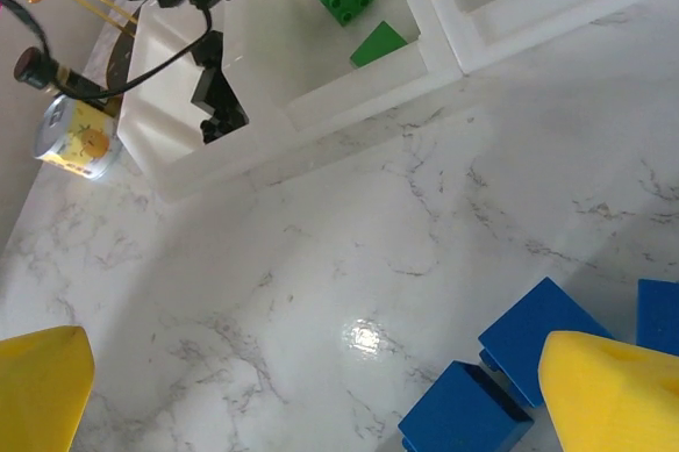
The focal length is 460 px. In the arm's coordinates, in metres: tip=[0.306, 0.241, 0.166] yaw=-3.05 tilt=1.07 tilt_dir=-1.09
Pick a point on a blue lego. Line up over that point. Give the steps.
Blue lego: pixel (514, 341)
Spot straight below the gripper: (499, 393)
Offset right in the picture ≈ 0.011 m
Offset up in the picture ≈ 0.018 m
Picture right, in the arm's axes = (cos(yaw), sin(yaw)) = (cos(-3.05), sin(-3.05)) = (-0.996, -0.091)
Picture up, in the arm's axes = (-sin(yaw), cos(yaw)) = (0.091, -0.996)
Move = offset right · picture right + offset up · picture up = 0.011 · (-0.996, -0.091) + 0.018 · (0.091, -0.996) = (-0.009, -0.019) m
Goal = tip + move = (0.306, 0.241) + (-0.009, -0.019) = (0.297, 0.222) m
Distance to move = √((-0.009)² + (-0.019)²) = 0.021 m
Lined up before moving (within 0.02 m)? 0.021 ≥ 0.02, so no
